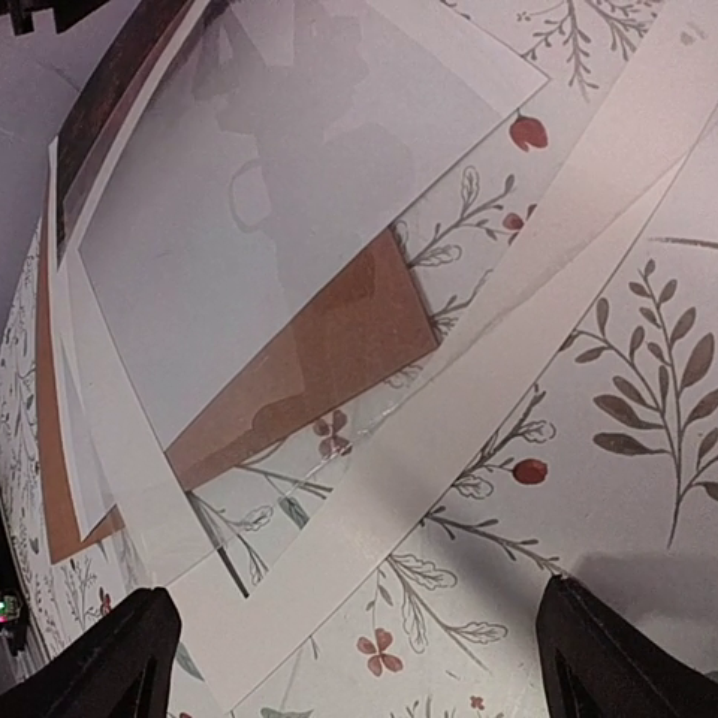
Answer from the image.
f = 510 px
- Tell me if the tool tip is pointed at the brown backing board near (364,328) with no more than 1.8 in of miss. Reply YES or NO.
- YES.
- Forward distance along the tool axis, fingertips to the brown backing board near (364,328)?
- 0.067 m along the approach axis.
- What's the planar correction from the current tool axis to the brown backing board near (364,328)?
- Shift 0.003 m right and 0.035 m up.
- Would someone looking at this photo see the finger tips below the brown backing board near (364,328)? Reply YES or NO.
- YES.
